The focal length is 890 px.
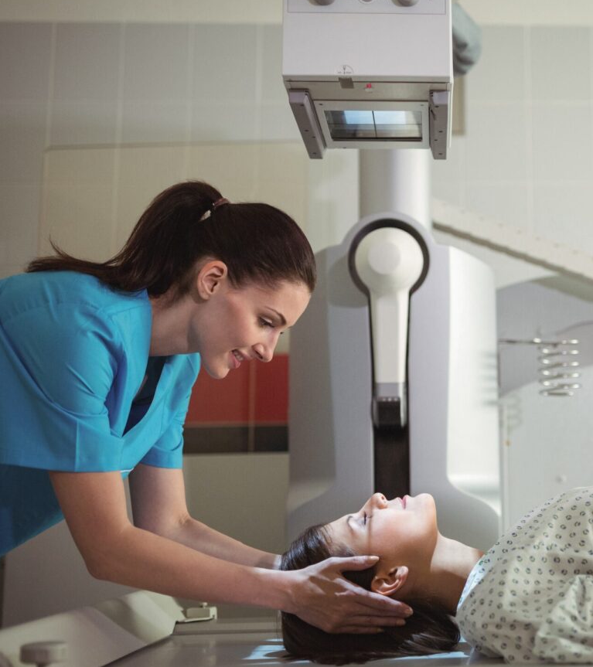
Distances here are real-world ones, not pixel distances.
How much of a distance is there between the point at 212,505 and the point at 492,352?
3.06 ft

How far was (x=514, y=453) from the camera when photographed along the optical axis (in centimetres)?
255

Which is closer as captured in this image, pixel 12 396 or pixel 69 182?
pixel 12 396

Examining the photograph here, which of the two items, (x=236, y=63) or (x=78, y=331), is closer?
(x=78, y=331)

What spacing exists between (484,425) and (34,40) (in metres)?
1.89

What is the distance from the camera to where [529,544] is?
1.29m

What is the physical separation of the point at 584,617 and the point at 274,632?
0.66 metres

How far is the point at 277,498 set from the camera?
2.47 meters

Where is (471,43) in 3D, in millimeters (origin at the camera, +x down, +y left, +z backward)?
(-690, -416, -2122)

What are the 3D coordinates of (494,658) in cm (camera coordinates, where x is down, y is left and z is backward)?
(44, -27, -121)

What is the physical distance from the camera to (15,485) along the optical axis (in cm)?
132

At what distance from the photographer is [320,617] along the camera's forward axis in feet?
3.98

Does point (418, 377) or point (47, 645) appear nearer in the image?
point (47, 645)

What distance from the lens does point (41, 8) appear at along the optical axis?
9.25ft

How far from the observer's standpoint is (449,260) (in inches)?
71.6

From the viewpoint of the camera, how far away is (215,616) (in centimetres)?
184

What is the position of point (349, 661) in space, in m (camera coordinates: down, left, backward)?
(0.46, -0.07, -1.25)

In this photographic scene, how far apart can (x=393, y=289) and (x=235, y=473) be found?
92 cm

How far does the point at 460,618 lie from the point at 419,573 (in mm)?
244

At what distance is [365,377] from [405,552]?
41cm

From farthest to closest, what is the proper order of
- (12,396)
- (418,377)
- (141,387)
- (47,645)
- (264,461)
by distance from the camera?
(264,461) → (418,377) → (141,387) → (12,396) → (47,645)

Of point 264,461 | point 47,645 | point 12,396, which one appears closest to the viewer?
point 47,645

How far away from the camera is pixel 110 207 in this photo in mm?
2677
